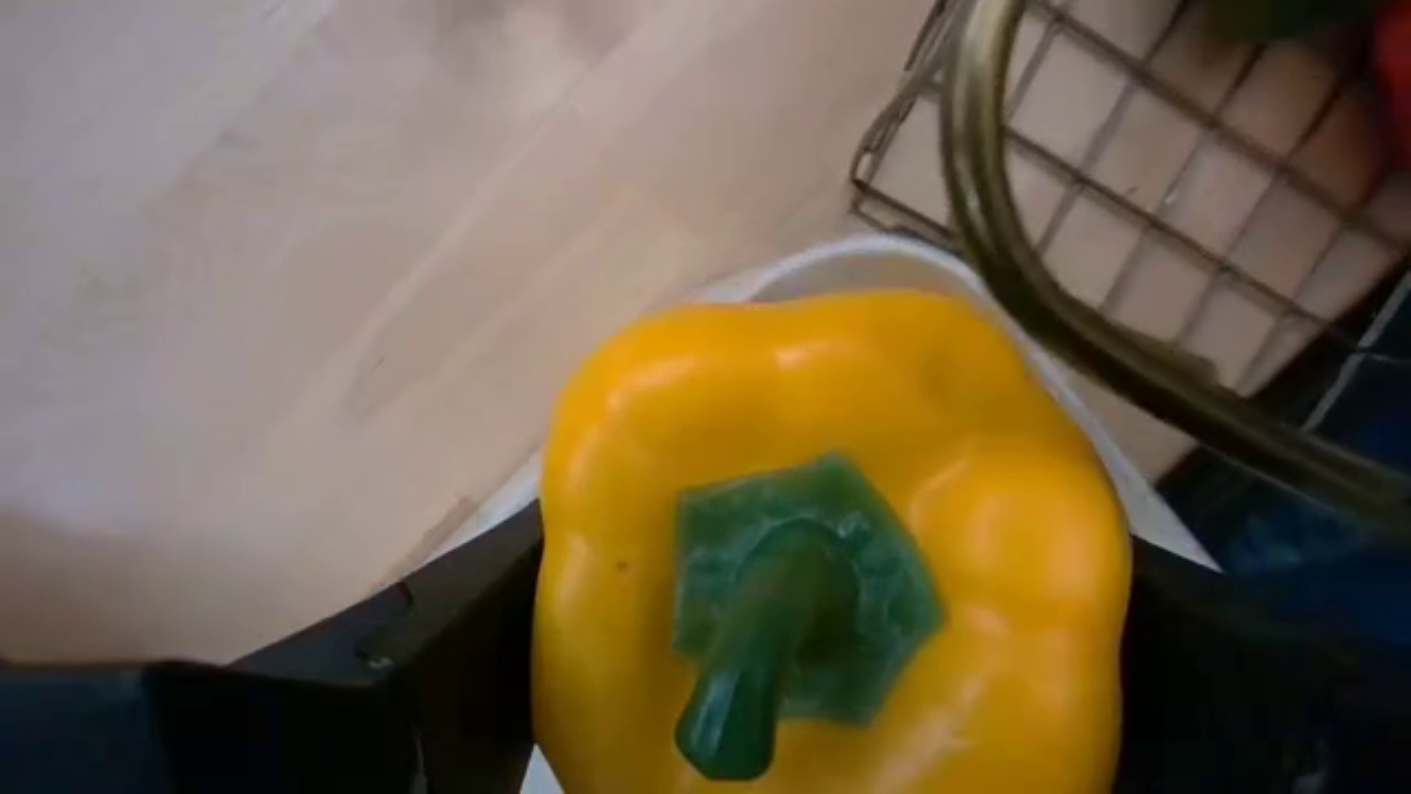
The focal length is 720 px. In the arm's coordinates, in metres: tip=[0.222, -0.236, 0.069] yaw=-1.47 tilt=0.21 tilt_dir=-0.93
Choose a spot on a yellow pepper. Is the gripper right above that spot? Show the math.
Yellow pepper: pixel (834, 537)
Going straight down, the gripper lands at: (778, 529)
Error right in the picture ≈ -0.004 m
Error up in the picture ≈ 0.012 m
Picture right, in the arm's axes = (cos(yaw), sin(yaw)) = (cos(-1.47), sin(-1.47)) = (0.101, -0.995)
Picture up, in the arm's axes = (-sin(yaw), cos(yaw)) = (0.995, 0.101)
Move = error right × picture right + error up × picture up = -0.004 × (0.101, -0.995) + 0.012 × (0.995, 0.101) = (0.012, 0.005) m
Goal = tip + move = (0.222, -0.236) + (0.012, 0.005) = (0.234, -0.231) m
Distance to move = √(0.012² + 0.005²) = 0.013 m
Lined up (within 0.02 m)? 0.013 < 0.02, so yes
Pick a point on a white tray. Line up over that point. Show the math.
White tray: pixel (885, 263)
Going straight down, the gripper lands at: (778, 529)
Error right in the picture ≈ 0.042 m
Error up in the picture ≈ 0.036 m
Picture right, in the arm's axes = (cos(yaw), sin(yaw)) = (cos(-1.47), sin(-1.47)) = (0.101, -0.995)
Picture up, in the arm's axes = (-sin(yaw), cos(yaw)) = (0.995, 0.101)
Move = error right × picture right + error up × picture up = 0.042 × (0.101, -0.995) + 0.036 × (0.995, 0.101) = (0.040, -0.038) m
Goal = tip + move = (0.222, -0.236) + (0.040, -0.038) = (0.262, -0.274) m
Distance to move = √(0.040² + (-0.038)²) = 0.055 m
Lined up to begin with (within 0.02 m)? 0.055 ≥ 0.02, so no
